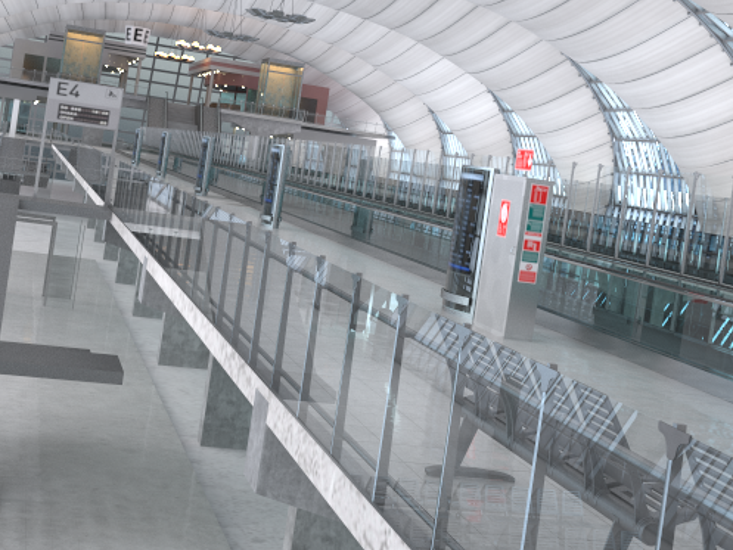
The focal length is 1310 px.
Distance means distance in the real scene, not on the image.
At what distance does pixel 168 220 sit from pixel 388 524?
11.2 metres

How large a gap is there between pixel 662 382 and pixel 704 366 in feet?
1.45

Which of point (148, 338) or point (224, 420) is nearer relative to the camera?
point (224, 420)

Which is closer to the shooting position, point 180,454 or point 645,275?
point 645,275

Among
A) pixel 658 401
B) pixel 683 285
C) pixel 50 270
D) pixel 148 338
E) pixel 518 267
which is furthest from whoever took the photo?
pixel 50 270

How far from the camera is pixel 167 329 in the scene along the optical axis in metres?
39.5

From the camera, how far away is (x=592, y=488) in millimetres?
4331

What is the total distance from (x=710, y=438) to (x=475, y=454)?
5.16 m

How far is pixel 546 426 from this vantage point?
4.74 metres

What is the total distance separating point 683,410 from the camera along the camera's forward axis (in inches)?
442

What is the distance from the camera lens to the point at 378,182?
102 ft

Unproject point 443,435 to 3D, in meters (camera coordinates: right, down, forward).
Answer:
(0.34, 0.70, 5.81)

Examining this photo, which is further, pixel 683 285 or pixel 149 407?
pixel 149 407

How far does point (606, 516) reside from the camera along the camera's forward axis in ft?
13.8

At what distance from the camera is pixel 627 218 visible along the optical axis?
1818 cm

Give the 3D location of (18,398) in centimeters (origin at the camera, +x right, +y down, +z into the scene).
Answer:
(-825, 291, 3175)

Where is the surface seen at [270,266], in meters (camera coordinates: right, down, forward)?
(-0.73, -0.07, 10.09)

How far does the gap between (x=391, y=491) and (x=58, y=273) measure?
42891 mm

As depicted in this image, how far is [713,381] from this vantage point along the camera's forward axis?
40.9ft

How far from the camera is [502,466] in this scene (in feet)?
16.7

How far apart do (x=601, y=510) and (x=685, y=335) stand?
9.35 m

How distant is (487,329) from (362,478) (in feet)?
27.2

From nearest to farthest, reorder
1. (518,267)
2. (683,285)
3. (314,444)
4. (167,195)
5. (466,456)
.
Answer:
(466,456) < (314,444) < (518,267) < (683,285) < (167,195)
